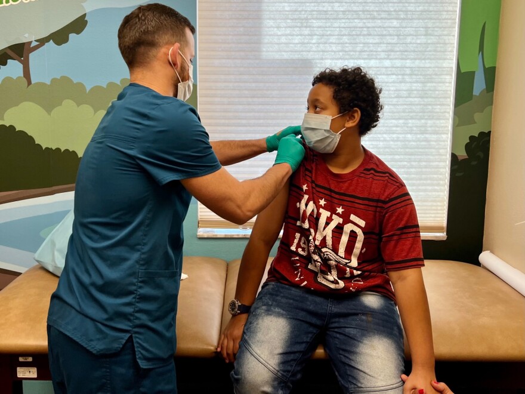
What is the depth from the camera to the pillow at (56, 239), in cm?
222.3
